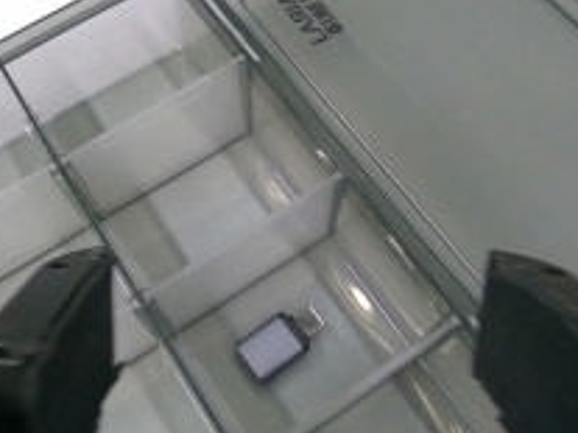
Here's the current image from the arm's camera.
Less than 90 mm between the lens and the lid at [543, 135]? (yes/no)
no

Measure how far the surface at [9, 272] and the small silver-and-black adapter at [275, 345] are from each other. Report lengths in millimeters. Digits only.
91

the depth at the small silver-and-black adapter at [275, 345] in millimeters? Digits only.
181

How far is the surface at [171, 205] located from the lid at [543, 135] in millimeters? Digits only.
129

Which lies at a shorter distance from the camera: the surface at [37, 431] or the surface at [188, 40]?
surface at [37, 431]

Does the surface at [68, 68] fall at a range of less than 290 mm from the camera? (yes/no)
yes

